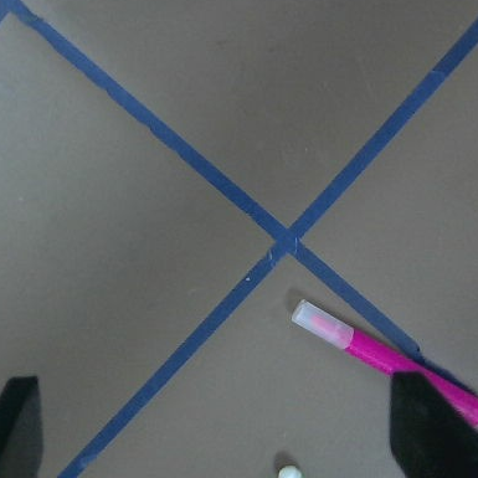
1. How far must I translate sideways so my jaws align with the pink pen @ (x=390, y=360)?
(A) 12.4 centimetres right
(B) 12.4 centimetres left
(A) 12.4 centimetres right
2. I need the approach-axis distance from the fingertips to the pink pen @ (x=390, y=360).
(A) 46.3 centimetres
(B) 19.0 centimetres
(C) 29.6 centimetres
(D) 12.2 centimetres
(B) 19.0 centimetres
